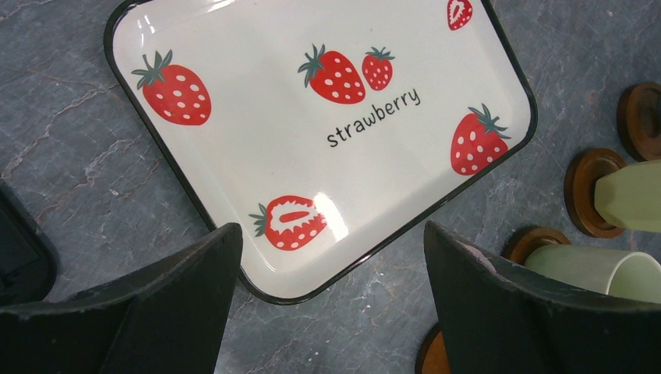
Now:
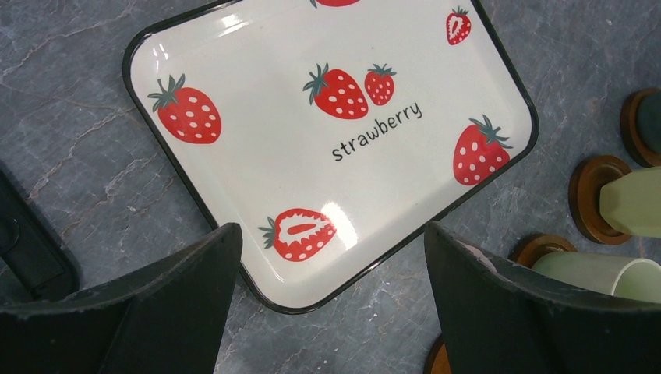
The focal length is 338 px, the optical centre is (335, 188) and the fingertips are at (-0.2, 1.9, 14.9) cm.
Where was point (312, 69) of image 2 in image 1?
[307, 50]
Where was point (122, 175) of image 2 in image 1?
[104, 157]
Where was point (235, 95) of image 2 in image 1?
[226, 74]
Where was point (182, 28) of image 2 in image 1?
[169, 0]
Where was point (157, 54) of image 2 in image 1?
[142, 27]
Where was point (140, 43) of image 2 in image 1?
[124, 14]
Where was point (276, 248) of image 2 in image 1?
[267, 237]
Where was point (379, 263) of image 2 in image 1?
[373, 254]
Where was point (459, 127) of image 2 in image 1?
[457, 115]
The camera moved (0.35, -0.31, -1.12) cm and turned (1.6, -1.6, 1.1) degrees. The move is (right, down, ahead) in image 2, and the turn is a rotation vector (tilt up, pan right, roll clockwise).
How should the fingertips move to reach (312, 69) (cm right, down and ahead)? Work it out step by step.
In image 1: (307, 50)
Lens distortion: small
Corrected for the turn = (307, 50) rotated by (-1.6, 1.6, -1.1) degrees = (314, 62)
Disparity in y = 62 - 69 = -7 px, too small to triangulate
Estimated depth ≈ 31.5 cm
Right of the camera = (x - centre x) × depth / focal length = (312 - 335) × 31.5 / 338 = -2.1 cm
Down from the camera = (y - centre y) × depth / focal length = (69 - 188) × 31.5 / 338 = -11.1 cm
From the fingertips = (right, down, depth) - fingertips = (-2.1, -11.1, 31.5) - (-0.2, 1.9, 14.9) = (-1.9, -13.0, 16.6) cm
Between the fingers? no
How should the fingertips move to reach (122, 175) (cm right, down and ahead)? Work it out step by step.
In image 1: (104, 157)
Lens distortion: small
Corrected for the turn = (104, 157) rotated by (-1.6, 1.6, -1.1) degrees = (118, 171)
Disparity in x = 118 - 122 = -4 px, too small to triangulate
Estimated depth ≈ 26.4 cm
Right of the camera ≈ -16.8 cm
Down from the camera ≈ -1.0 cm
From the fingertips = (right, down, depth) - fingertips = (-16.8, -1.0, 26.4) - (-0.2, 1.9, 14.9) = (-16.6, -2.9, 11.5) cm
Between the fingers? no
